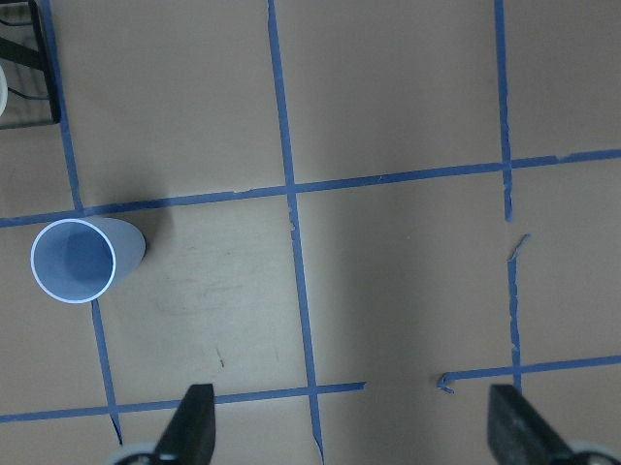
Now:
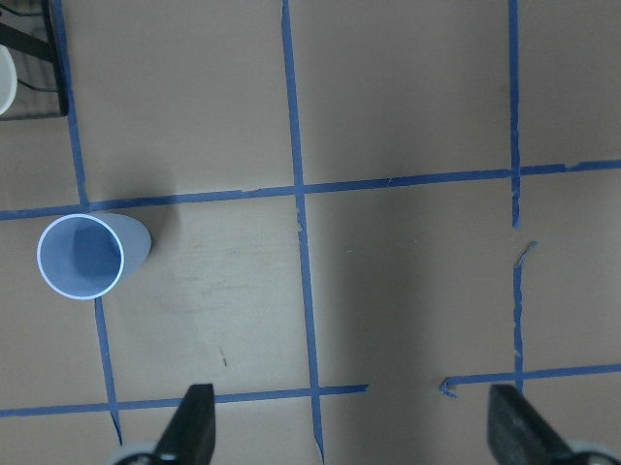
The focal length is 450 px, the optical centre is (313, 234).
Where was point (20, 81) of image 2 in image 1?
[12, 90]
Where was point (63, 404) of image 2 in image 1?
[63, 408]
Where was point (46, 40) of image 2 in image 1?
[36, 49]
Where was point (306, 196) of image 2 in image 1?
[297, 195]
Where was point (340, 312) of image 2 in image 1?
[335, 310]
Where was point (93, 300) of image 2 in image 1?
[89, 304]
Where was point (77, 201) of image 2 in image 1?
[71, 207]
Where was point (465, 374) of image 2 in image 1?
[462, 369]
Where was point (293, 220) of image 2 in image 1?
[285, 219]
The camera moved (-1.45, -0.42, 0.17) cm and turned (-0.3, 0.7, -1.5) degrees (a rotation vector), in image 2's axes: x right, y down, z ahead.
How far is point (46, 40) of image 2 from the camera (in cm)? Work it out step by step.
Same point in image 1: (36, 49)
Lens distortion: small
Without the rotation = (36, 49) rotated by (0.3, -0.7, 1.5) degrees = (33, 37)
Disparity in x = 33 - 46 = -13 px
Pixels from centre = 33 - 313 = -280 px
Depth = (focal length × move right - pixels from centre × move ahead) / disparity = (450 × (-1.45) - (-280) × 0.17) / (-13) = (-652.5 - (-47.6)) / (-13) = -604.9 / (-13) = 46.5 cm
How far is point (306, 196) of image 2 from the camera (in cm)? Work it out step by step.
Same point in image 1: (297, 195)
Lens distortion: small
Without the rotation = (297, 195) rotated by (0.3, -0.7, 1.5) degrees = (293, 192)
Disparity in x = 293 - 306 = -13 px
Pixels from centre = 293 - 313 = -20 px
Depth = (focal length × move right - pixels from centre × move ahead) / disparity = (450 × (-1.45) - (-20) × 0.17) / (-13) = (-652.5 - (-3.4)) / (-13) = -649.1 / (-13) = 49.9 cm
